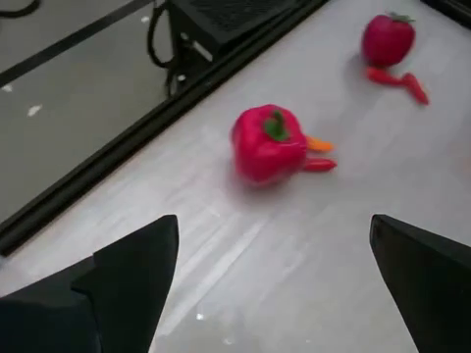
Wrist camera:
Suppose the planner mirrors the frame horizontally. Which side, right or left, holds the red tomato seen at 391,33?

left

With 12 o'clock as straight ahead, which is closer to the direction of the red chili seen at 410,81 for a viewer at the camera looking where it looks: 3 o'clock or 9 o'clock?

3 o'clock

